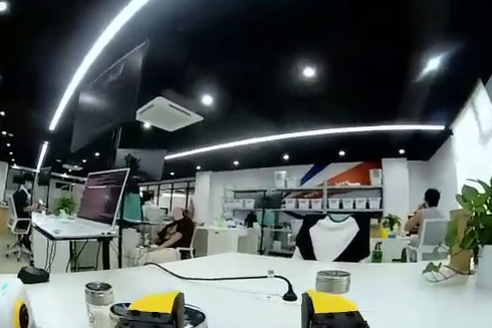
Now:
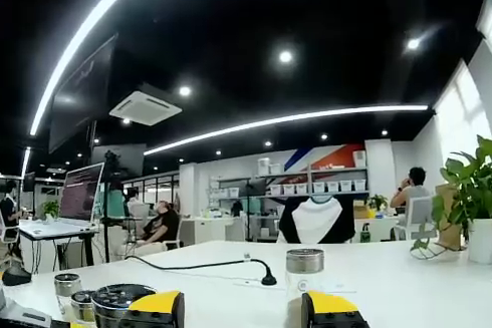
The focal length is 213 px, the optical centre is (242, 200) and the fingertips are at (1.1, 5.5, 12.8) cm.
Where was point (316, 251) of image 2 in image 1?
[344, 273]
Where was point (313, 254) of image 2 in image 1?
[341, 276]
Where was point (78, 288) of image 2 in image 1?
[111, 298]
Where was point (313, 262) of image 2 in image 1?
[341, 284]
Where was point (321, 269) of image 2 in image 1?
[347, 290]
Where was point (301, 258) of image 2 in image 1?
[330, 280]
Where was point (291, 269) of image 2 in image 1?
[319, 289]
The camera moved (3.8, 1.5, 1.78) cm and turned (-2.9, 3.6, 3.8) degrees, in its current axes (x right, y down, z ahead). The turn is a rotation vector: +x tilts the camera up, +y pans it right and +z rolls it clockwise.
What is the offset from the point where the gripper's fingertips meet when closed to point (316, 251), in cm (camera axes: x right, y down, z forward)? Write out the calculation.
In image 1: (344, 273)
Lens distortion: too large to triangulate
Estimated depth: about 27.7 cm
Right of the camera: about 10.3 cm
Down from the camera: about 7.1 cm
From the fingertips = (right, down, depth) - fingertips = (10.3, 7.1, 27.7) - (1.1, 5.5, 12.8) = (9.2, 1.6, 14.9) cm
Between the fingers? no
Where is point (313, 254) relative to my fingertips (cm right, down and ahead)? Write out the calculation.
In image 1: (341, 276)
Lens distortion: too large to triangulate
Estimated depth: about 26.2 cm
Right of the camera: about 9.3 cm
Down from the camera: about 7.1 cm
From the fingertips = (right, down, depth) - fingertips = (9.3, 7.1, 26.2) - (1.1, 5.5, 12.8) = (8.2, 1.6, 13.4) cm
Between the fingers? no
